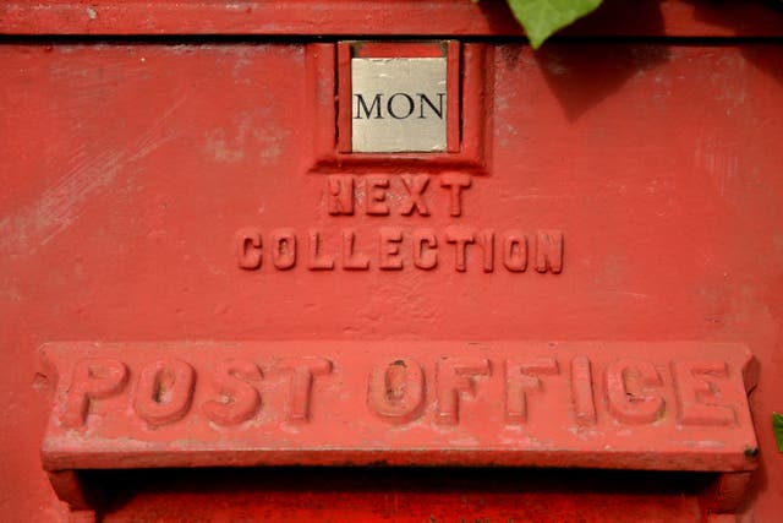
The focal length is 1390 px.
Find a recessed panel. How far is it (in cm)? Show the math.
Position in the image: (399, 104)
Endpoints: (351, 99), (445, 108)
Apparent size = sqrt((445 - 351)^2 + (108 - 99)^2) = 94 px
Real size: about 3.4 cm
Depth = focal length * real size / apparent size = 1390 * 3.4 / 94 = 50.3 cm
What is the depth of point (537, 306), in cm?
50.9
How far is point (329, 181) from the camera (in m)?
0.510
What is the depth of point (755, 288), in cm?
50.9
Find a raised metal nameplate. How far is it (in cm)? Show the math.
Position in the image: (399, 404)
Endpoints: (56, 404), (746, 404)
Apparent size = 746 - 56 = 690 px
Real size: about 24.0 cm
Depth = focal length * real size / apparent size = 1390 * 24.0 / 690 = 48.3 cm
